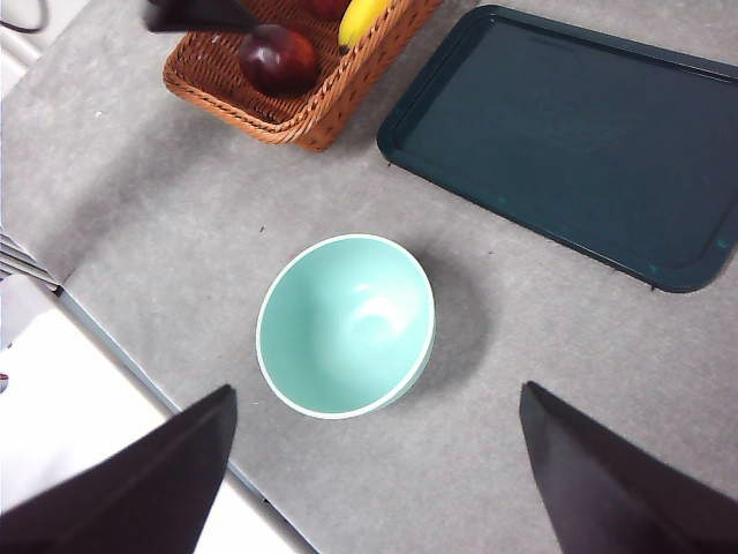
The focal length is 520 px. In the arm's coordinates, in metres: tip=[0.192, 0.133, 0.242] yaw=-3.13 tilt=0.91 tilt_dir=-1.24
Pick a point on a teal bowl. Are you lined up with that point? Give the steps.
Teal bowl: at (347, 324)
Where the gripper would land if lowered vertically: (515, 489)
Error right in the picture ≈ -0.106 m
Error up in the picture ≈ 0.112 m
Picture right, in the arm's axes = (cos(yaw), sin(yaw)) = (cos(-3.13), sin(-3.13)) = (-1.000, -0.012)
Picture up, in the arm's axes = (-sin(yaw), cos(yaw)) = (0.012, -1.000)
Move = error right × picture right + error up × picture up = -0.106 × (-1.000, -0.012) + 0.112 × (0.012, -1.000) = (0.107, -0.111) m
Target = tip + move = (0.192, 0.133) + (0.107, -0.111) = (0.299, 0.022) m
Length of the move = √(0.107² + (-0.111)²) = 0.154 m
Lined up (within 0.02 m)? 0.154 ≥ 0.02, so no
